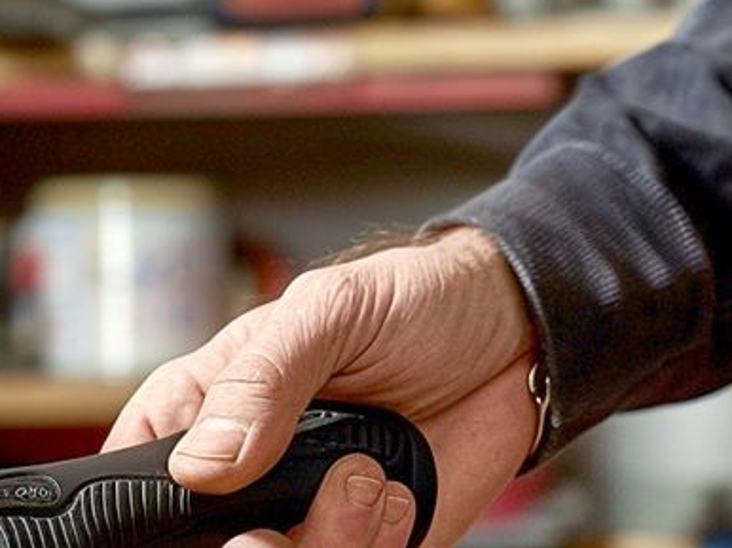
Between the metal can at (x=126, y=270) and point (x=275, y=156), the nearer to the camera turns out to be the metal can at (x=126, y=270).
In camera coordinates, point (x=607, y=139) has a depth of 2.5 feet.
Out of point (x=598, y=182) and point (x=251, y=76), the one further from the camera is point (x=251, y=76).
Between point (x=607, y=139) and the metal can at (x=126, y=270), the distance is 1.9 feet.
The straight-line distance between point (x=251, y=76) and point (x=275, y=156) is 0.7 feet.
